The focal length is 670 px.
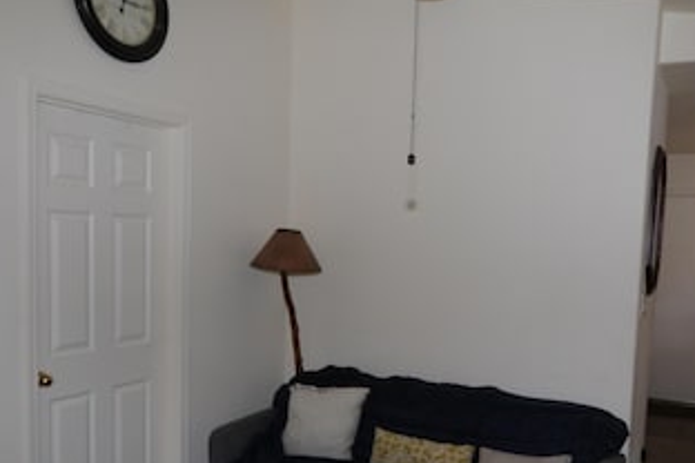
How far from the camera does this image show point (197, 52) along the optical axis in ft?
10.7

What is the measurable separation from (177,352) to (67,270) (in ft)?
2.22

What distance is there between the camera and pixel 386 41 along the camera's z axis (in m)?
3.59

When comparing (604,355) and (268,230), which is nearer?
(604,355)

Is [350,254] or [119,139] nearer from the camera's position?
[119,139]

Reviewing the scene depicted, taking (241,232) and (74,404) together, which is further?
(241,232)

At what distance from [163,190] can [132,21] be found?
73 cm

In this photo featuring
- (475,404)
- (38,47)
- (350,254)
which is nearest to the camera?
(38,47)

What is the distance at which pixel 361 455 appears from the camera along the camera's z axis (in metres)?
3.12

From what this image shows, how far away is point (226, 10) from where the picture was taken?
3394 mm

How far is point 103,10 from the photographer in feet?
9.28

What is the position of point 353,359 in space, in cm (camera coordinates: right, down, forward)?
(4, 72, 369)

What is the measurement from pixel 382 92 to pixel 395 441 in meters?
1.80

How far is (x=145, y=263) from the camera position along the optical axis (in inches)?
123

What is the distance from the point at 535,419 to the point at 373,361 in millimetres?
1017

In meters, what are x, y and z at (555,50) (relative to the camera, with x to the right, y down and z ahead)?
(0.99, -0.85, 3.17)

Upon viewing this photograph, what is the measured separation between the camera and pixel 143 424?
316 cm

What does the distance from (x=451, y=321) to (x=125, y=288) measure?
5.15ft

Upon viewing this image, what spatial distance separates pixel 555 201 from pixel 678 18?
1.05 meters

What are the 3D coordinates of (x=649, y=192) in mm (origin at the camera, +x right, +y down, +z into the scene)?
(1464, -185, 3145)

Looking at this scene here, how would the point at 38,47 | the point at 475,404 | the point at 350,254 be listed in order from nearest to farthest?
1. the point at 38,47
2. the point at 475,404
3. the point at 350,254

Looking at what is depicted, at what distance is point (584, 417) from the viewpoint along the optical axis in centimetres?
287

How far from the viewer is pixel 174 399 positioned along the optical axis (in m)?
3.21
